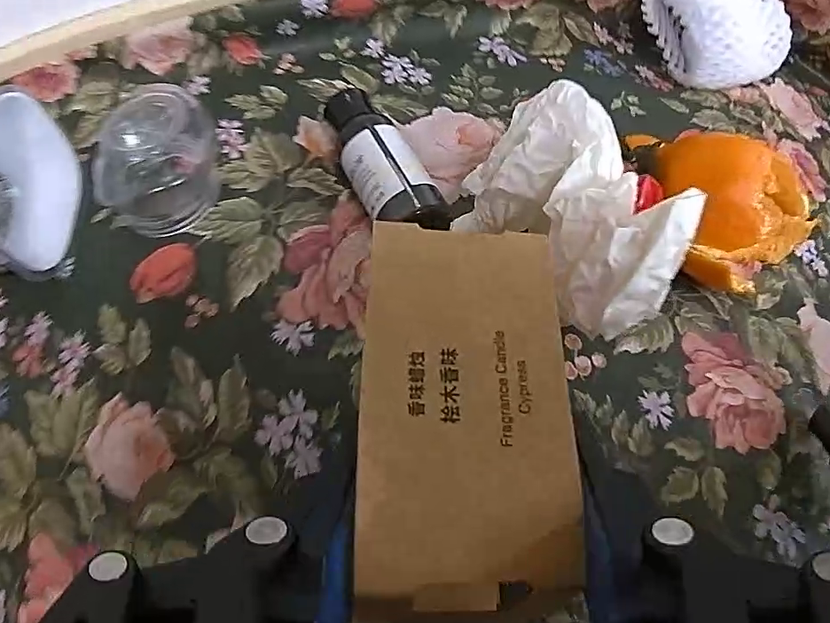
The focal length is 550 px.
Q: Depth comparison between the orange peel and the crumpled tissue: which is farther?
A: The orange peel is further away.
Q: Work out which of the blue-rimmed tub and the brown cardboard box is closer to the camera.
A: The brown cardboard box is nearer the lens.
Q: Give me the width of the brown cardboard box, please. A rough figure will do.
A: About 36 millimeters, judging by the image.
